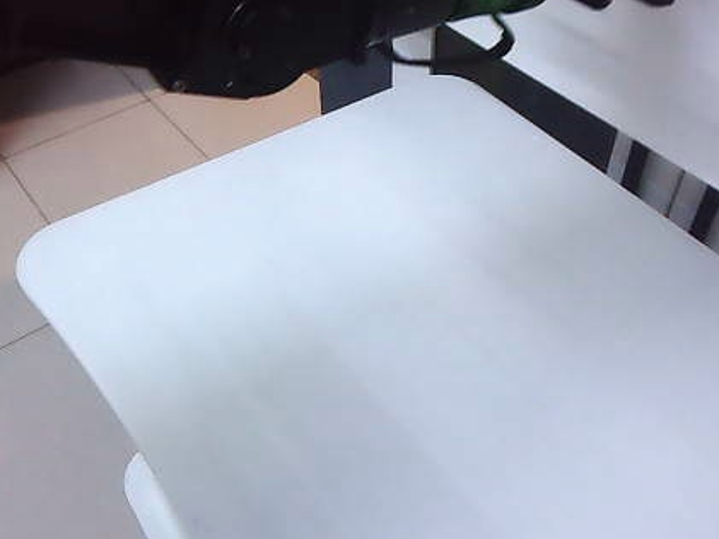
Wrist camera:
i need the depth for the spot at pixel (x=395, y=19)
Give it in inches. 13.8in
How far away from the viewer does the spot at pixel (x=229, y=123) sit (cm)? 211.7cm
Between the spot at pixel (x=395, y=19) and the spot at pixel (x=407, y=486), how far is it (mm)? 284mm
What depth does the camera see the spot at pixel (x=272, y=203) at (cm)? 67.0cm
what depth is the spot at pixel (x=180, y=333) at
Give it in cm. 57.3cm
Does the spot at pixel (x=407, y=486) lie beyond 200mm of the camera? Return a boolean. True
